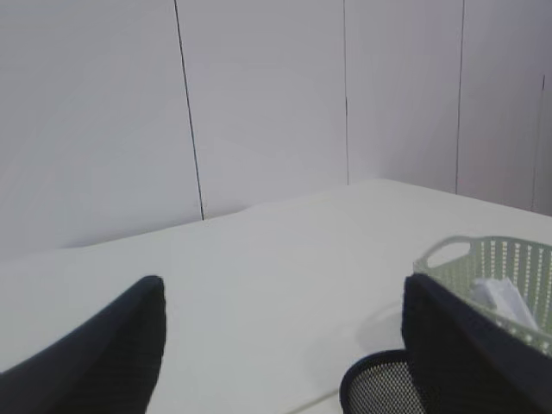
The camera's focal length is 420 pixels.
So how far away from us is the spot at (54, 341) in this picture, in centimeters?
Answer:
50.4 centimetres.
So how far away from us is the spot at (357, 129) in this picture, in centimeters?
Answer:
107.0 centimetres.
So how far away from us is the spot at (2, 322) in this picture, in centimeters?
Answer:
55.8 centimetres.
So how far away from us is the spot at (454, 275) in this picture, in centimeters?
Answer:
45.8 centimetres.
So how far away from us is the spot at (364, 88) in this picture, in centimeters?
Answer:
104.9 centimetres.
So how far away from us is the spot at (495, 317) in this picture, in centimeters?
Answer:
33.2 centimetres.
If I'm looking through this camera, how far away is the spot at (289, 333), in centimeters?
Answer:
48.6 centimetres.
